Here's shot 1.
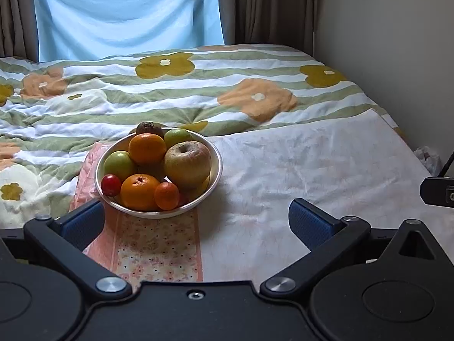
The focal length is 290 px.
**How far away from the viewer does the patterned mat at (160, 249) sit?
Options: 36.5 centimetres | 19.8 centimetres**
36.5 centimetres

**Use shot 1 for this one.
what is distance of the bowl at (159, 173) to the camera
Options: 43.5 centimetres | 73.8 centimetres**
43.5 centimetres

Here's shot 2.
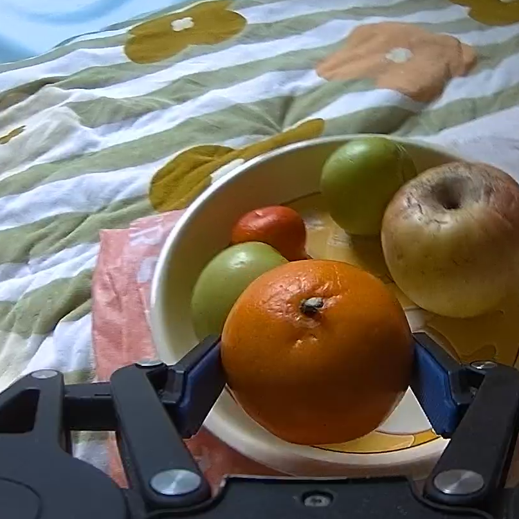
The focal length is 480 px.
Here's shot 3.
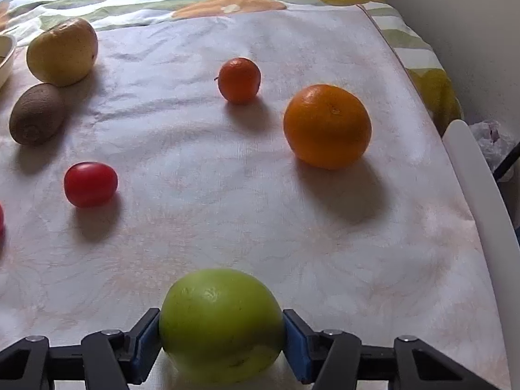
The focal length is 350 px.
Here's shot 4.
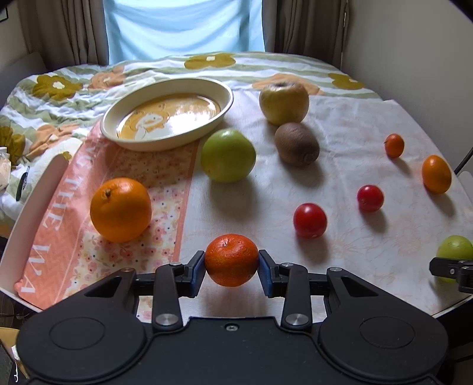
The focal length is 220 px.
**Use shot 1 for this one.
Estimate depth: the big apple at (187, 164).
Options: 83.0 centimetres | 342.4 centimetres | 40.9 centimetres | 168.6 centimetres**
40.9 centimetres

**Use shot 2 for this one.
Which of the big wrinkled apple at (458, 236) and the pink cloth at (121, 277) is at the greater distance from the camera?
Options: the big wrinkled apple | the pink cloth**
the pink cloth

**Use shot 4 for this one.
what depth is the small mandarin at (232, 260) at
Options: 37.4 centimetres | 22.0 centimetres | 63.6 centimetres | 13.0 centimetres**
13.0 centimetres

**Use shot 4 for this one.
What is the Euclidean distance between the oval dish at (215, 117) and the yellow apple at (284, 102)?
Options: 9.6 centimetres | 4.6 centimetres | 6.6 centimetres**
9.6 centimetres

